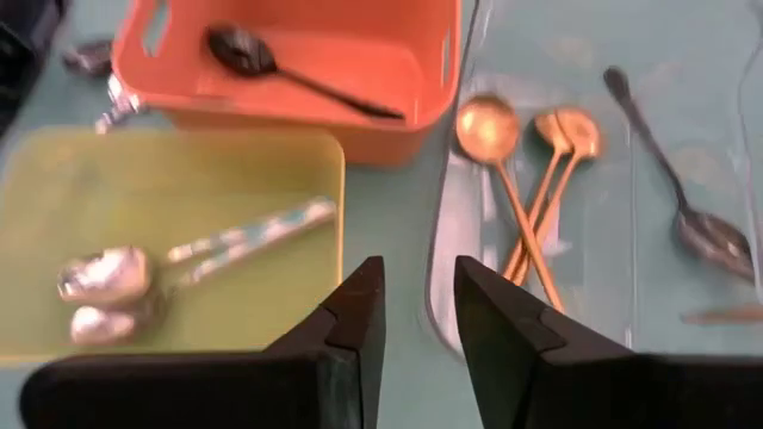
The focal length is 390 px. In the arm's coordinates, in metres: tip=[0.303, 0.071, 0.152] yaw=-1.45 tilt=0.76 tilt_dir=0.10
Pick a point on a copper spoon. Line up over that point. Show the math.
Copper spoon: at (578, 130)
Going straight down, the gripper lands at: (389, 334)
Error right in the picture ~ 0.145 m
Error up in the picture ~ 0.151 m
Picture right, in the arm's axes = (cos(yaw), sin(yaw)) = (cos(-1.45), sin(-1.45)) = (0.121, -0.993)
Picture up, in the arm's axes = (-sin(yaw), cos(yaw)) = (0.993, 0.121)
Move = error right * picture right + error up * picture up = 0.145 * (0.121, -0.993) + 0.151 * (0.993, 0.121) = (0.167, -0.126) m
Target = tip + move = (0.303, 0.071) + (0.167, -0.126) = (0.470, -0.055) m
Distance to move = sqrt(0.167**2 + (-0.126)**2) = 0.209 m
Lined up before the move (within 0.02 m)? 0.209 >= 0.02, so no
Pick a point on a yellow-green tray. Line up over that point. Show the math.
Yellow-green tray: at (147, 188)
Going straight down, the gripper lands at: (389, 334)
Error right in the picture ~ -0.168 m
Error up in the picture ~ 0.093 m
Picture right, in the arm's axes = (cos(yaw), sin(yaw)) = (cos(-1.45), sin(-1.45)) = (0.121, -0.993)
Picture up, in the arm's axes = (-sin(yaw), cos(yaw)) = (0.993, 0.121)
Move = error right * picture right + error up * picture up = -0.168 * (0.121, -0.993) + 0.093 * (0.993, 0.121) = (0.072, 0.178) m
Target = tip + move = (0.303, 0.071) + (0.072, 0.178) = (0.375, 0.249) m
Distance to move = sqrt(0.072**2 + 0.178**2) = 0.192 m
Lined up before the move (within 0.02 m)? 0.192 >= 0.02, so no
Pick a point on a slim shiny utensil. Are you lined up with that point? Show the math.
Slim shiny utensil: at (485, 120)
Going straight down, the gripper lands at: (389, 334)
Error right in the picture ~ 0.073 m
Error up in the picture ~ 0.156 m
Picture right, in the arm's axes = (cos(yaw), sin(yaw)) = (cos(-1.45), sin(-1.45)) = (0.121, -0.993)
Picture up, in the arm's axes = (-sin(yaw), cos(yaw)) = (0.993, 0.121)
Move = error right * picture right + error up * picture up = 0.073 * (0.121, -0.993) + 0.156 * (0.993, 0.121) = (0.164, -0.054) m
Target = tip + move = (0.303, 0.071) + (0.164, -0.054) = (0.467, 0.017) m
Distance to move = sqrt(0.164**2 + (-0.054)**2) = 0.173 m
Lined up (within 0.02 m)? 0.173 >= 0.02, so no
